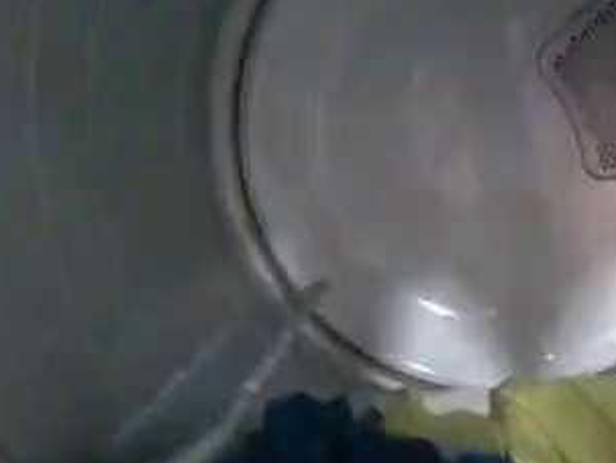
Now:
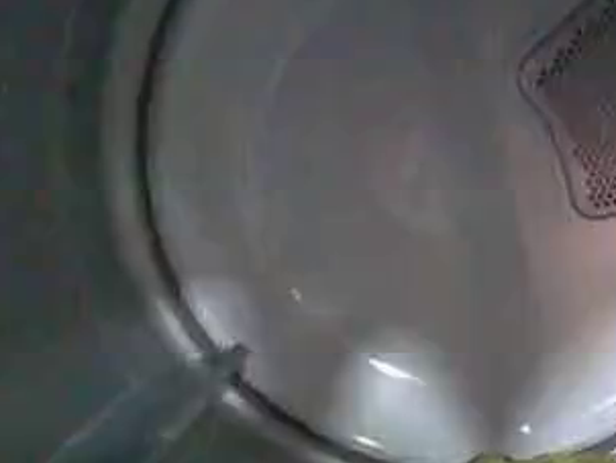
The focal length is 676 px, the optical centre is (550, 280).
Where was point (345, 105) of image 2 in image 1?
[389, 85]
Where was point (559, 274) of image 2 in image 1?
[580, 233]
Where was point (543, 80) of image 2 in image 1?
[558, 64]
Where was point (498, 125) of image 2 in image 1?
[524, 100]
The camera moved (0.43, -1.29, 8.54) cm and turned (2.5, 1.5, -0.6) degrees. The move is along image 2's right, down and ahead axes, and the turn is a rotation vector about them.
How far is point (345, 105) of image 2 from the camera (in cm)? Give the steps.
Same point in image 1: (389, 85)
Lens distortion: small
With the camera's turn undone = (389, 85) rotated by (-2.5, -1.5, 0.6) degrees = (374, 114)
Parallax in x = 374 - 345 = 29 px
Pixels from centre = 374 - 550 = -176 px
Depth = (focal length * move right - pixels from centre * move ahead) / parallax = (676 * 0.43 - (-176) * 8.54) / 29 = (290.68 - (-1503.04)) / 29 = 1793.72 / 29 = 61.9 cm
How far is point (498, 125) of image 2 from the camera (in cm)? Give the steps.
Same point in image 1: (524, 100)
Lens distortion: small
With the camera's turn undone = (524, 100) rotated by (-2.5, -1.5, 0.6) degrees = (508, 131)
Parallax in x = 508 - 498 = 10 px
Pixels from centre = 508 - 550 = -42 px
Depth = (focal length * move right - pixels from centre * move ahead) / parallax = (676 * 0.43 - (-42) * 8.54) / 10 = (290.68 - (-358.68)) / 10 = 649.36 / 10 = 64.9 cm
